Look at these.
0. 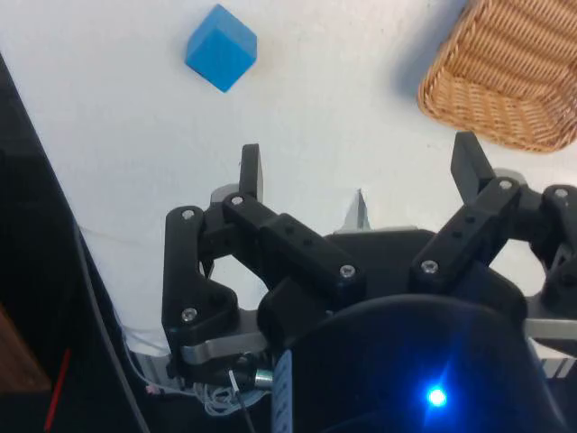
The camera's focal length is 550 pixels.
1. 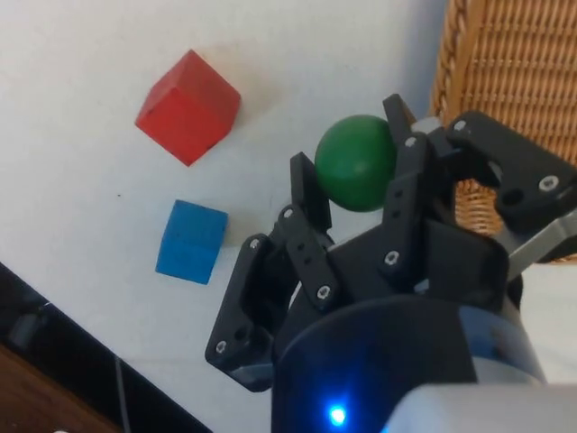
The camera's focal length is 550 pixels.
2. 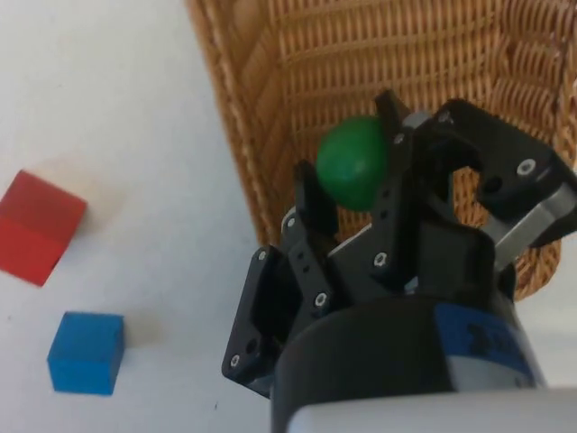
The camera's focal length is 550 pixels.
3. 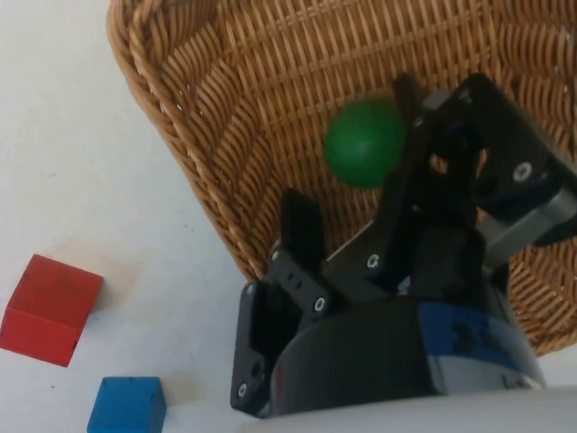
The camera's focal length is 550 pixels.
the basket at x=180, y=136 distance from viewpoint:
24.5 cm
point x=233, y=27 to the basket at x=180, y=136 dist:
6.5 cm
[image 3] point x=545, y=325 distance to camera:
35.0 cm
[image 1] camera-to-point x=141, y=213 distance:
51.3 cm
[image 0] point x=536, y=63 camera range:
56.7 cm
